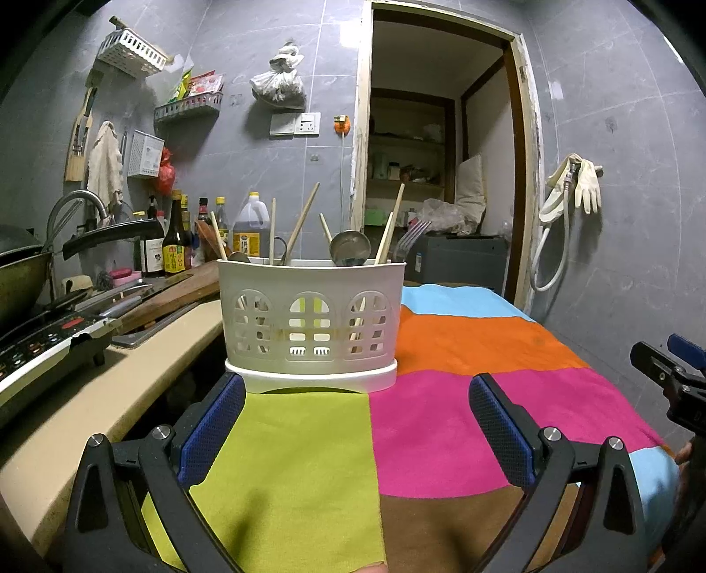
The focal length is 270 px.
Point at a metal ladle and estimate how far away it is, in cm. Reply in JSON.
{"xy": [350, 249], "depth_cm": 27.6}
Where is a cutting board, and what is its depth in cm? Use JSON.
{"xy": [177, 291], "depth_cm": 47.1}
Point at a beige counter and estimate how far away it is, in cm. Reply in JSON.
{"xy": [133, 375], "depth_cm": 22.2}
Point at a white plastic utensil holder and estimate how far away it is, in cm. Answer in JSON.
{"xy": [311, 324], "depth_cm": 23.7}
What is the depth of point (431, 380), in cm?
28.4
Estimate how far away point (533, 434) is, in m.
0.06
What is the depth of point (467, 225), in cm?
133.1
